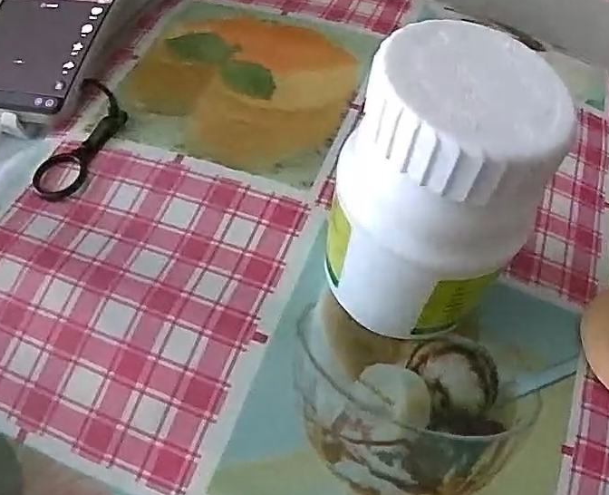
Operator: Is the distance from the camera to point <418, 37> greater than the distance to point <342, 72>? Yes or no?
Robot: No.
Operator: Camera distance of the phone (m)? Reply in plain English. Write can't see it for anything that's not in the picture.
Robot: The camera is separated from the phone by 0.248 m.
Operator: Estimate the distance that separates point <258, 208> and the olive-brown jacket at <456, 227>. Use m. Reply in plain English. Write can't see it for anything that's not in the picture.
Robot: can't see it
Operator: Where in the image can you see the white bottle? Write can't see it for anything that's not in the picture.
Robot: <437, 173>
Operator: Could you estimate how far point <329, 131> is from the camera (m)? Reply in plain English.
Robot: The range from the camera to point <329, 131> is 0.241 m.
